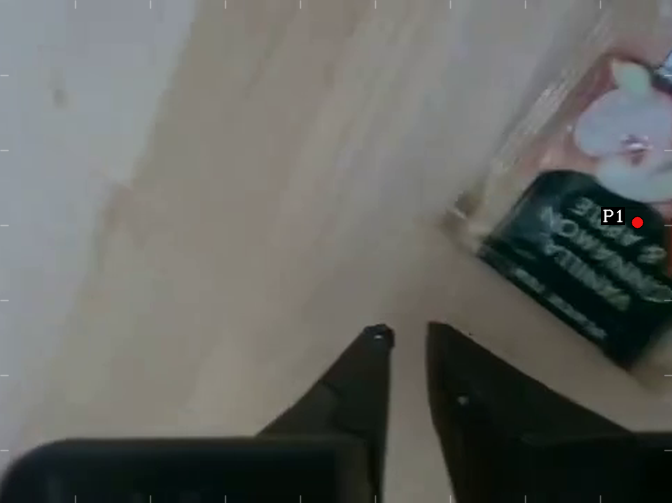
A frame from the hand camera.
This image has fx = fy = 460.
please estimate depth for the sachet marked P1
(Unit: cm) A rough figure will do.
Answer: 10 centimeters
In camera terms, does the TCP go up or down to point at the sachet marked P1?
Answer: Up
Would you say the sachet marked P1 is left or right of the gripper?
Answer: Right
